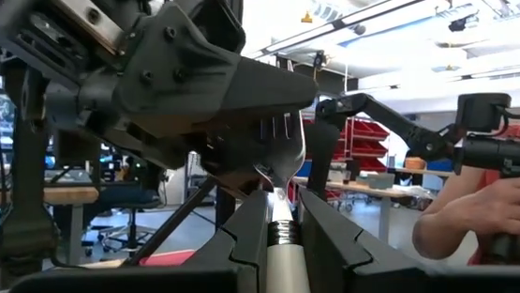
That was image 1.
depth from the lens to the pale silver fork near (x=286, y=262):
77 millimeters.
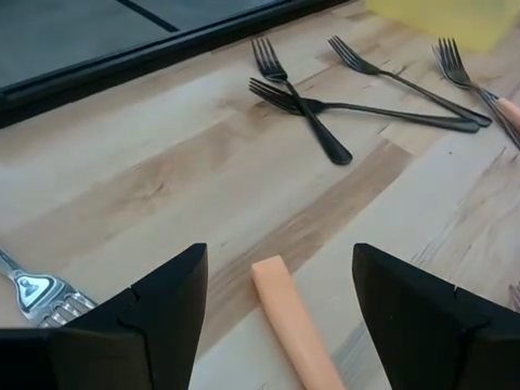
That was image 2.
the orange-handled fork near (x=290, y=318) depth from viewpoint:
176 millimeters.
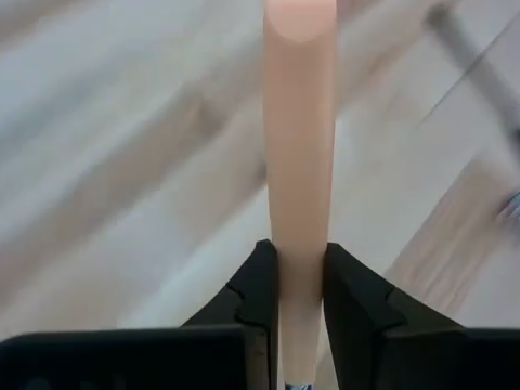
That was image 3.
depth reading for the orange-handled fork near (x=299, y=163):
82 millimeters.
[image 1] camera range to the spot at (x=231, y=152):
172 millimeters.
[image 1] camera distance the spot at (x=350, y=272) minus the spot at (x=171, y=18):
-77 millimeters.
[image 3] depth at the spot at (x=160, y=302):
182 millimeters.
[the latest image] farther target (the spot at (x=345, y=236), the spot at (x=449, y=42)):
The spot at (x=449, y=42).
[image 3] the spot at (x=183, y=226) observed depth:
199 millimeters.
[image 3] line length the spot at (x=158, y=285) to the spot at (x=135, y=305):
14 millimeters.
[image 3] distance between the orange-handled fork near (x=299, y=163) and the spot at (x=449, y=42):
285 millimeters.
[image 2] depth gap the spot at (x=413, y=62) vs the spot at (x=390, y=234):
158 millimeters.
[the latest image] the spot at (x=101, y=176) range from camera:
202 millimeters.
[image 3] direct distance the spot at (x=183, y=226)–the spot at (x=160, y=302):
42 millimeters.
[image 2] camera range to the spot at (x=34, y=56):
1761 millimeters.
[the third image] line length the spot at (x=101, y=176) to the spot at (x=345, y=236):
147 millimeters.
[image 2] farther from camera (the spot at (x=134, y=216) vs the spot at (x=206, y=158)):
The spot at (x=206, y=158).
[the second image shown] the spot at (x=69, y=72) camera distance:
282 millimeters.
